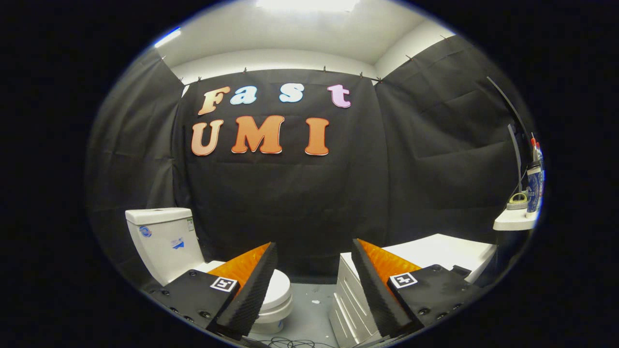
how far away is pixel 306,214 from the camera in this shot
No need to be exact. 122 centimetres
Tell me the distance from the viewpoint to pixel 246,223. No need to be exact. 118 centimetres
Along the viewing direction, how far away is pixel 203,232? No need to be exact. 116 centimetres
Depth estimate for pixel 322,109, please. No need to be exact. 125 centimetres
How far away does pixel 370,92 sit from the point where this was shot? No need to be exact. 129 centimetres
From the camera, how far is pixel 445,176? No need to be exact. 75 centimetres
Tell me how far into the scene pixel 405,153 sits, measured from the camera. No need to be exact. 109 centimetres
